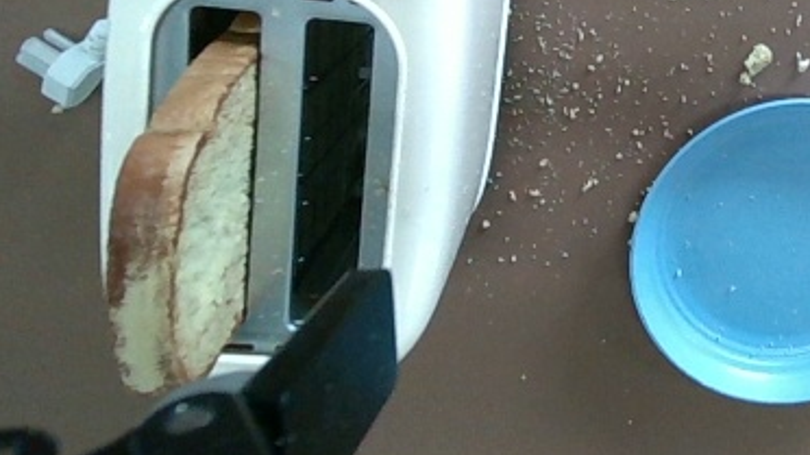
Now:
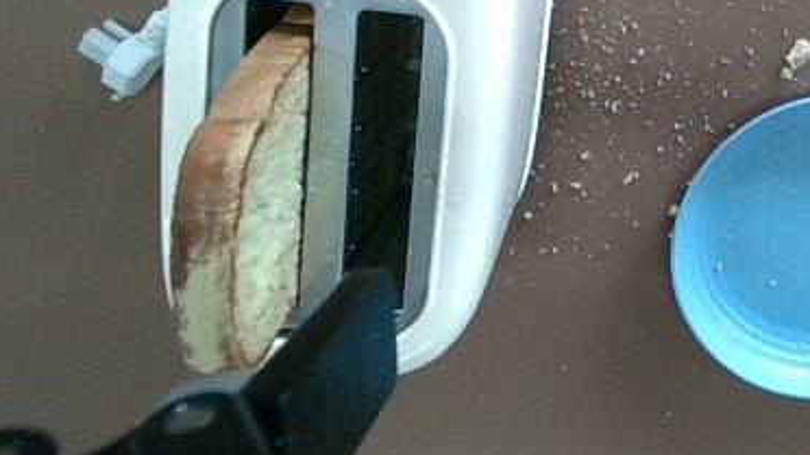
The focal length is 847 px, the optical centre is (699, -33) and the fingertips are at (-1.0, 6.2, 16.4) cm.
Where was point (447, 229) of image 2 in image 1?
[399, 240]
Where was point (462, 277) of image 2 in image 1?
[415, 288]
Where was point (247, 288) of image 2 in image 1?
[188, 303]
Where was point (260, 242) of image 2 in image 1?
[204, 256]
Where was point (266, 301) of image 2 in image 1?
[210, 316]
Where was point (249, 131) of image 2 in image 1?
[191, 143]
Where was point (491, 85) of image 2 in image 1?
[443, 94]
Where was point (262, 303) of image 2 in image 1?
[205, 319]
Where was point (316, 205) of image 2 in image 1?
[264, 218]
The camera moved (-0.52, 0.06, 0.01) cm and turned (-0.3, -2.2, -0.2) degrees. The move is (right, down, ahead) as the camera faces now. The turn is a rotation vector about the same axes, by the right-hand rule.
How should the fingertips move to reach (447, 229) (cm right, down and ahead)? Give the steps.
Same point in image 1: (399, 240)
Lens distortion: small, but there's too little parallax to triangulate reliably
Depth ≈ 33.3 cm
Right of the camera = (x - centre x) · depth / focal length = (447 - 699) · 33.3 / 847 = -9.9 cm
Down from the camera = (y - centre y) · depth / focal length = (229 - (-33)) · 33.3 / 847 = 10.3 cm
Offset = (right, down, depth) - fingertips = (-9.9, 10.3, 33.3) - (-1.0, 6.2, 16.4) = (-8.9, 4.1, 16.9) cm
Between the fingers? no
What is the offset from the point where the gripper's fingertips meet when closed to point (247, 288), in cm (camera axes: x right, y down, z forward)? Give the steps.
Same point in image 1: (188, 303)
Lens distortion: small
Without the rotation = (188, 303) rotated by (0.3, 2.2, 0.2) degrees = (231, 289)
Parallax in x = 231 - 247 = -16 px
Pixels from centre = 231 - 699 = -468 px
Depth = (focal length · move right - pixels from centre · move ahead) / parallax = (847 · (-0.52) - (-468) · 0.01) / (-16) = (-440.44 - (-4.68)) / (-16) = -435.76 / (-16) = 27.2 cm
Right of the camera ≈ -14.7 cm
Down from the camera ≈ 10.4 cm
Offset = (right, down, depth) - fingertips = (-14.7, 10.4, 27.2) - (-1.0, 6.2, 16.4) = (-13.7, 4.2, 10.8) cm
Between the fingers? no
